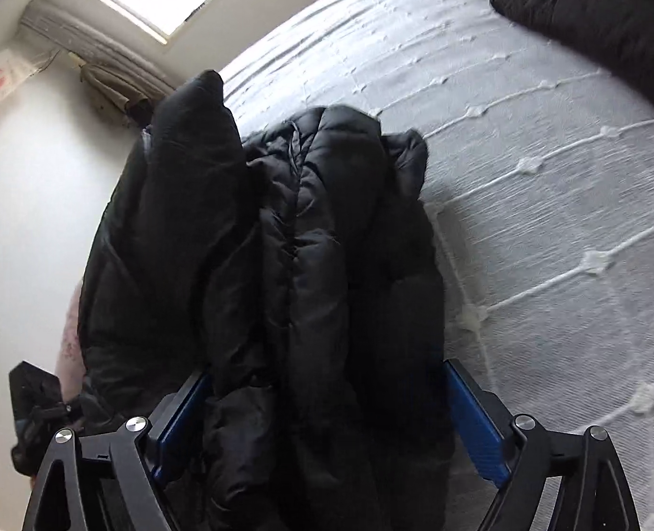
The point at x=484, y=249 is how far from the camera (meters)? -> 0.124m
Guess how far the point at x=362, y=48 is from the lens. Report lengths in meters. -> 0.323m
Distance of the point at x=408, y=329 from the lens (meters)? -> 0.103m
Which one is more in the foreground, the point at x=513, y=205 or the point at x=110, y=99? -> the point at x=513, y=205
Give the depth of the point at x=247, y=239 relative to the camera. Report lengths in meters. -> 0.111m
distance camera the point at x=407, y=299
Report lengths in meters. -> 0.106m
